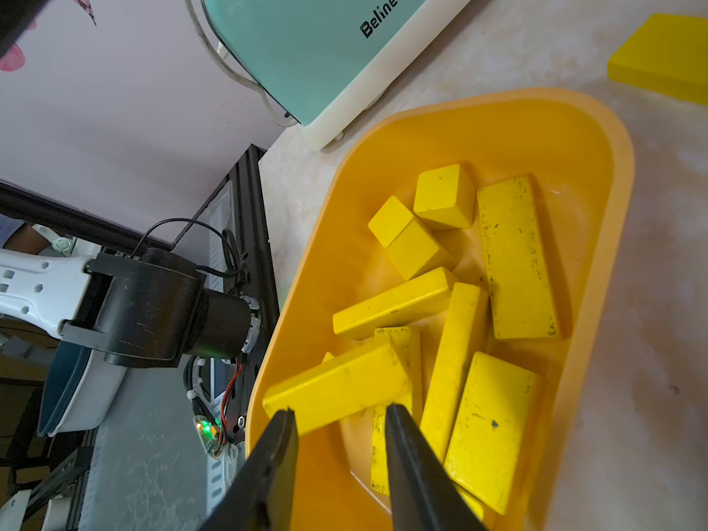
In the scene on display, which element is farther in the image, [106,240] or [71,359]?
[71,359]

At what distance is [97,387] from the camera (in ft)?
1.64

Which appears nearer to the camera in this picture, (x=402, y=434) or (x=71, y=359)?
(x=402, y=434)

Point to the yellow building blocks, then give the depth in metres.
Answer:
(513,257), 0.176 metres

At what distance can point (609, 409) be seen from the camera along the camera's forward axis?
146mm

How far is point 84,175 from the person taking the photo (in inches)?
18.56

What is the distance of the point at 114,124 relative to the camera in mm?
429

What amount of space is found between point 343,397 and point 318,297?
7.1 centimetres

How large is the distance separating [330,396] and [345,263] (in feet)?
0.31

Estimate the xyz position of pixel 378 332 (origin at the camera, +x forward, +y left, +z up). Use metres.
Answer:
(0.215, -0.017, -0.044)

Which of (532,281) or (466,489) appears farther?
(532,281)

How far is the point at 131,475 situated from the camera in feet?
1.33

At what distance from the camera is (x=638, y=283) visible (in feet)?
0.50

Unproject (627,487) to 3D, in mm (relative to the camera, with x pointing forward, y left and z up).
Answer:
(136, -116, -88)

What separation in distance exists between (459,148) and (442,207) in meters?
0.04

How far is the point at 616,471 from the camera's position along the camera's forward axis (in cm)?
14.0

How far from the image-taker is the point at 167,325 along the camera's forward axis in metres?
0.23

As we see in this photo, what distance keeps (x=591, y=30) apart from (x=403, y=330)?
0.735ft
